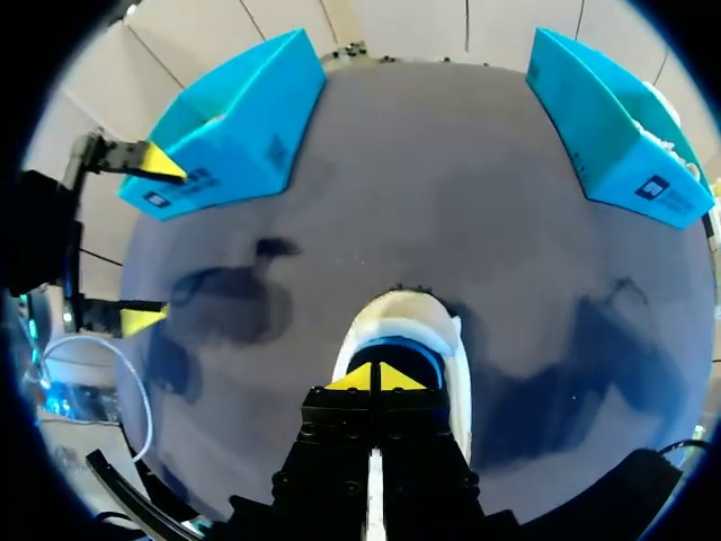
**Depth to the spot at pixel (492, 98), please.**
0.270m

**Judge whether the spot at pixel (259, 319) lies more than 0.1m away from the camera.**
Yes

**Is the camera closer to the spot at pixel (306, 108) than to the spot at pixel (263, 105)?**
No

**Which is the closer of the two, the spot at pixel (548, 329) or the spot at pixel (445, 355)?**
The spot at pixel (445, 355)

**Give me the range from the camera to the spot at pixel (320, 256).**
0.252m

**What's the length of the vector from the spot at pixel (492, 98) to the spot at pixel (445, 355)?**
0.396m

